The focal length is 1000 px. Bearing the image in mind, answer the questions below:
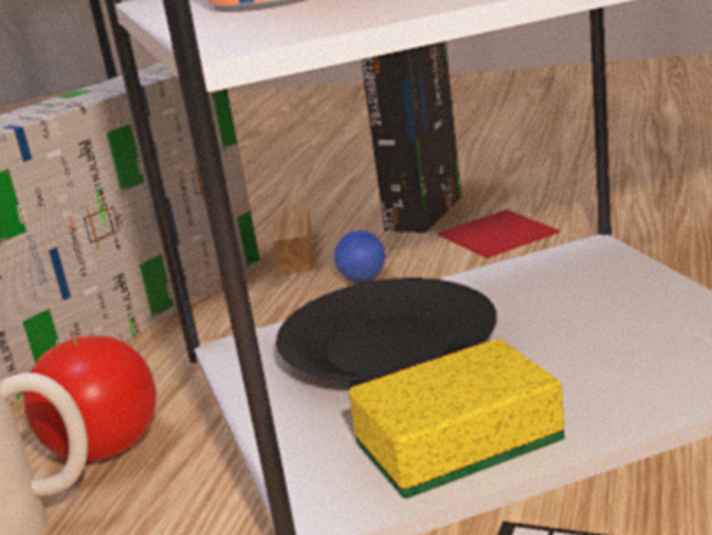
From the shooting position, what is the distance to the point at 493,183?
3.330ft

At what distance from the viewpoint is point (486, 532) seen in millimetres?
517

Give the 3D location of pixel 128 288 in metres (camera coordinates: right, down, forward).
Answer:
(-0.180, 0.017, 0.785)

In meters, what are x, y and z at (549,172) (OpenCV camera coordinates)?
(0.197, -0.096, 1.021)

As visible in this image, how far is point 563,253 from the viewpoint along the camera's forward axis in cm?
80.3

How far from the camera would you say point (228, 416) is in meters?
0.64

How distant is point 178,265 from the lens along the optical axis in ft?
2.33

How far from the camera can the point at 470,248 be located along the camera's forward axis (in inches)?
33.89

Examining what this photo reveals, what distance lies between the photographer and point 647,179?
0.96 m

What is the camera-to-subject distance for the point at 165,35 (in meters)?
0.49

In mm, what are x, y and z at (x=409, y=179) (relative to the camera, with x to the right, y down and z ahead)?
(48, -79, 899)

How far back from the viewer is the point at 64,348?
24.25 inches
